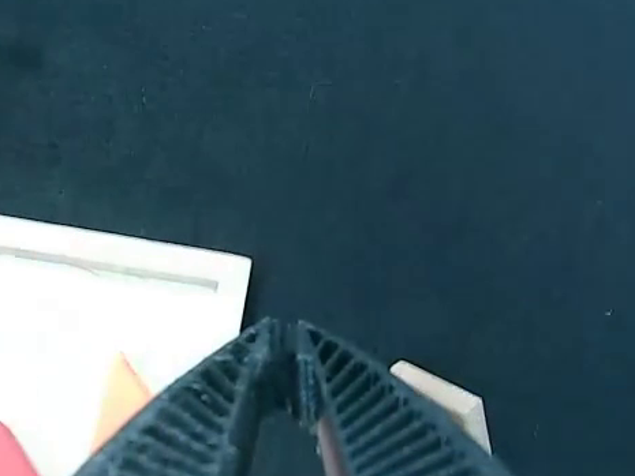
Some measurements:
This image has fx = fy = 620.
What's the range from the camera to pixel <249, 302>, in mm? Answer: 216 millimeters.
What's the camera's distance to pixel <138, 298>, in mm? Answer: 208 millimeters.
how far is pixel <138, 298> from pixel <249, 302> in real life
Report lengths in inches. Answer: 1.4 inches.
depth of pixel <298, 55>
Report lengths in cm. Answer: 27.3 centimeters.
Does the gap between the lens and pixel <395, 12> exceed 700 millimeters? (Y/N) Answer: N.
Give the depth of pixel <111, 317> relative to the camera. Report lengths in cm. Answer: 20.4 centimeters.
